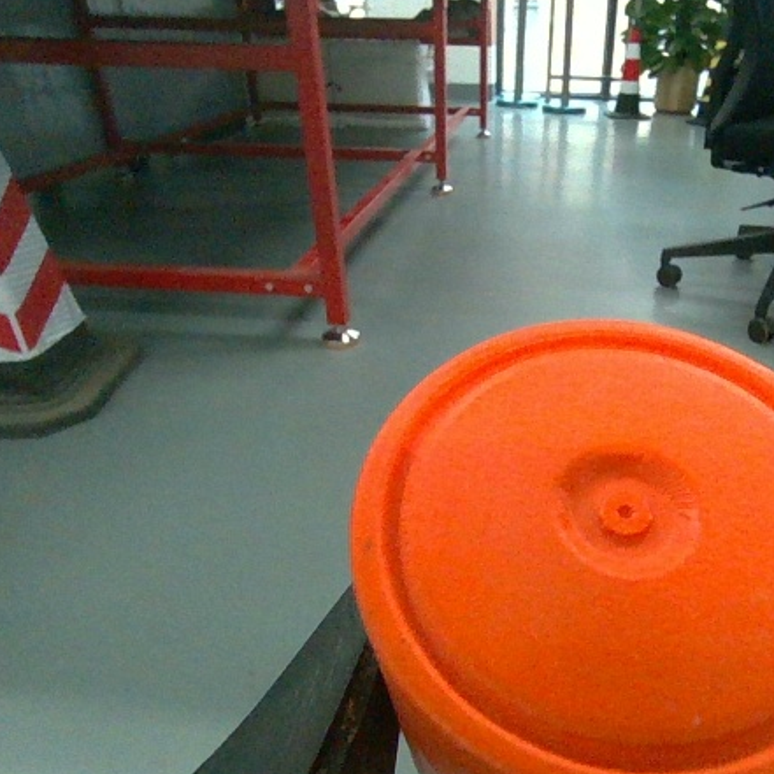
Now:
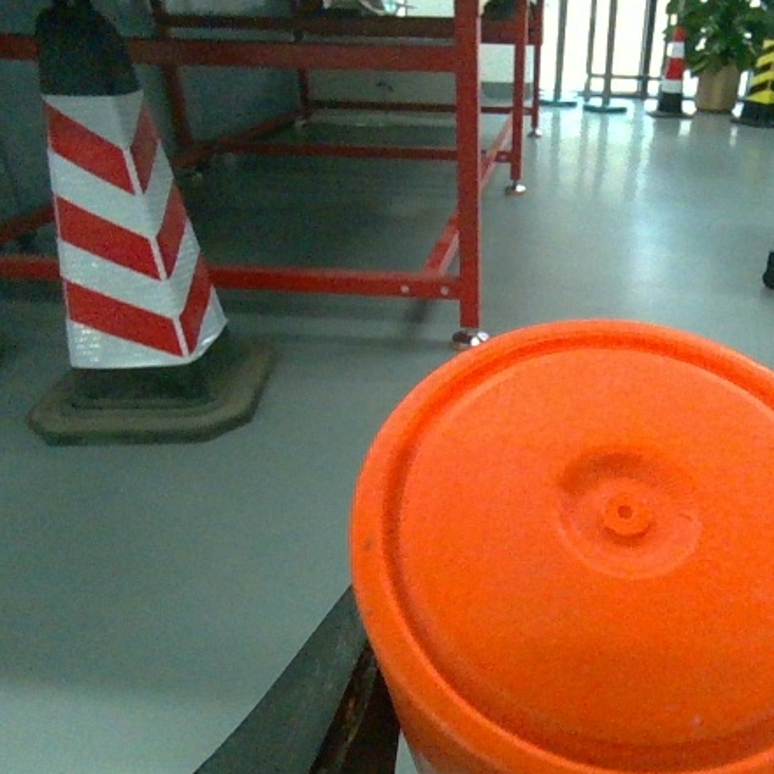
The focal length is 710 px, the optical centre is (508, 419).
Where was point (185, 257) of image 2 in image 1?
[24, 254]
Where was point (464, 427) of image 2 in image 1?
moved
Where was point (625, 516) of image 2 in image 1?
moved
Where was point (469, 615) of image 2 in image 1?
moved
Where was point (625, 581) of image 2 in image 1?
moved
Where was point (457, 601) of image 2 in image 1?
moved
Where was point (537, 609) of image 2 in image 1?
moved
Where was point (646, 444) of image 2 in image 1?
moved
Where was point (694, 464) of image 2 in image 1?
moved
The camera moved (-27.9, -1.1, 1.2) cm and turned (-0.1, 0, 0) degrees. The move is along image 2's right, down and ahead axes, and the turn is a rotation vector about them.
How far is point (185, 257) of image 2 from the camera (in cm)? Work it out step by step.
Same point in image 1: (24, 254)
Lens distortion: small
Corrected for the turn = (24, 254) rotated by (0.1, 0, 0) degrees = (24, 253)
Disparity in x = 24 - 185 = -161 px
Pixels from centre = 24 - 508 = -484 px
Depth = (focal length · move right - pixels from centre · move ahead) / disparity = (710 · (-27.9) - (-484) · 1.2) / (-161) = (-19809 - (-580.8)) / (-161) = -19228.2 / (-161) = 119.4 cm
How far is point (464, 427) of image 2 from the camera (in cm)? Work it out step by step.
Same point in image 1: it moved, so can't triangulate
Depth ≈ 6.5 cm
